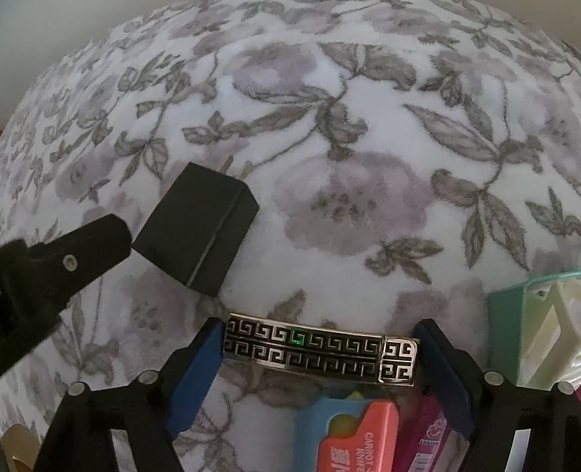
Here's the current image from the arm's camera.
Depth reading at the spot at [377, 9], in meters? Round it.
0.18m.
Which one is farther, camera-wise: the spot at [335, 384] or the spot at [331, 214]?
The spot at [331, 214].
please estimate depth for the spot at [540, 327]
[meters] Round it.
0.09m.
How far apart are the spot at [377, 9] and the spot at [335, 384] in real space, point to point, in meters? Round it.
0.28m.
What distance separates the spot at [361, 416] from the camera, in meters? Round it.
0.09m.
What distance separates the spot at [366, 294] from the camera, in meters? Round it.
0.12m.
i need the depth for the spot at [235, 54]
[meters] Round it.
0.18m.
